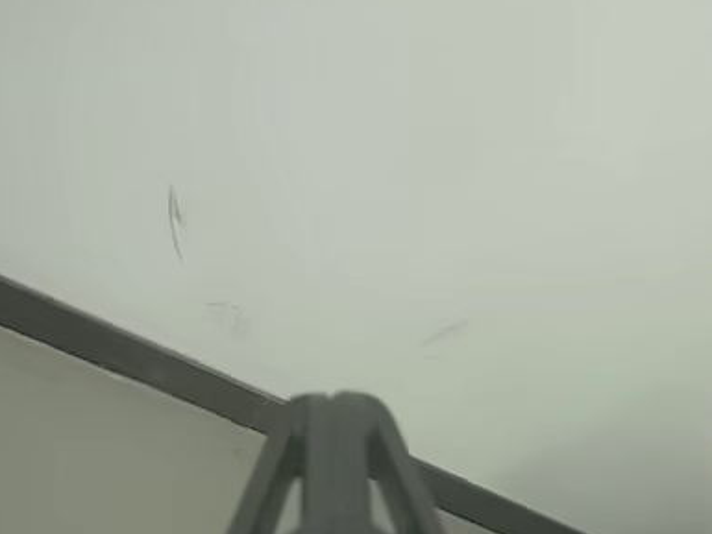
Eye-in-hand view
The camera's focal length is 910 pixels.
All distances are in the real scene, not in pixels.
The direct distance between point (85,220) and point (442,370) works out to 33 cm.
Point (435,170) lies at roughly 69 cm from the camera.
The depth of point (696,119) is 67 cm.
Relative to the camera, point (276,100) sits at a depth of 66 cm.
